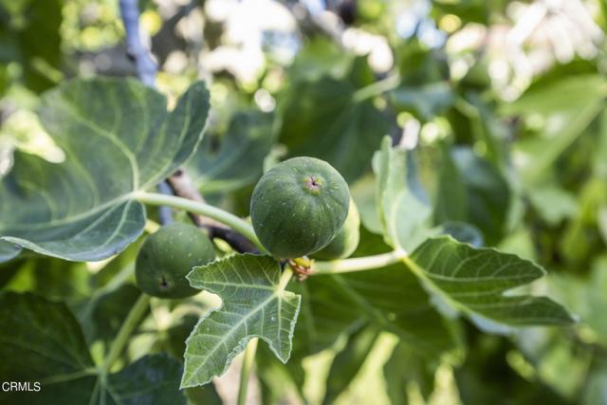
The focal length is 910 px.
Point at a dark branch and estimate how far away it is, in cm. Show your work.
Position in the image: (201, 221)
Opposite edges: (171, 176), (243, 252)
Apparent size = sqrt((243 - 171)^2 + (252 - 176)^2) = 105 px
Physical size: about 4.5 cm
Distance = focal length * physical size / apparent size = 910 * 4.5 / 105 = 39.0 cm
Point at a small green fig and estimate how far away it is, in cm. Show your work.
Position in the image: (299, 207)
Opposite edges: (265, 247), (332, 167)
Apparent size = sqrt((332 - 265)^2 + (247 - 167)^2) = 104 px
Physical size: about 3.7 cm
Distance = focal length * physical size / apparent size = 910 * 3.7 / 104 = 32.4 cm
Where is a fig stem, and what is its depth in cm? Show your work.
Position in the image: (202, 211)
Opposite edges: (135, 193), (265, 248)
Apparent size = sqrt((265 - 135)^2 + (248 - 193)^2) = 141 px
Physical size: about 5.7 cm
Distance = focal length * physical size / apparent size = 910 * 5.7 / 141 = 36.8 cm
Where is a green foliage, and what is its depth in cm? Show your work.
Position in the image: (239, 315)
Opposite edges: (184, 387), (276, 263)
Apparent size = sqrt((276 - 184)^2 + (387 - 263)^2) = 154 px
Physical size: about 5.6 cm
Distance = focal length * physical size / apparent size = 910 * 5.6 / 154 = 33.1 cm
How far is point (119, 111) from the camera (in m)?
0.440
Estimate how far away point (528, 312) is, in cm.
39.1
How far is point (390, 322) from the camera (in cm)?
46.5
